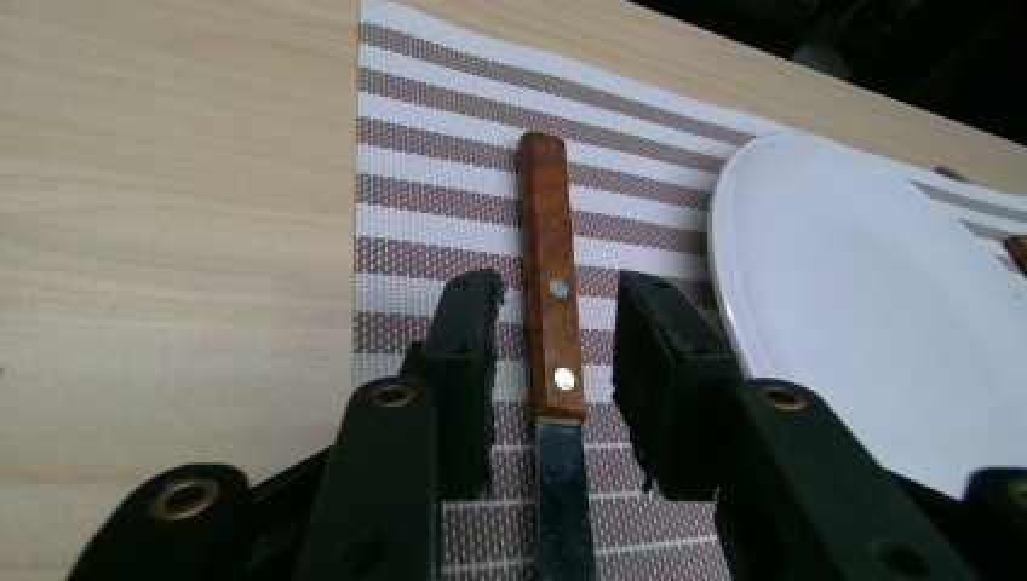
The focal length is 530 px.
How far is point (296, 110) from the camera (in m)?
0.155
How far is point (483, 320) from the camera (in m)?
0.086
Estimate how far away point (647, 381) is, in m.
0.086
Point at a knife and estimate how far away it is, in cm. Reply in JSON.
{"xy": [565, 555], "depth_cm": 11.7}
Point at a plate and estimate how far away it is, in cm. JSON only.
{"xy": [875, 306], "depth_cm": 21.5}
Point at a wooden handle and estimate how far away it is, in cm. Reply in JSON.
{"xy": [551, 279], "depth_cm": 14.4}
